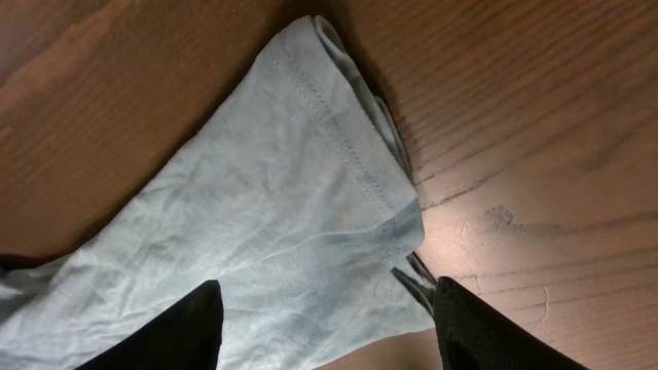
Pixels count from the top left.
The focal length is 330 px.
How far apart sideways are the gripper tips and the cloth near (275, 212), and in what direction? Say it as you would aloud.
Left by three centimetres.
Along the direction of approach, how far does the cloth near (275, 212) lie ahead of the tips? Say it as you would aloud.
Eleven centimetres.
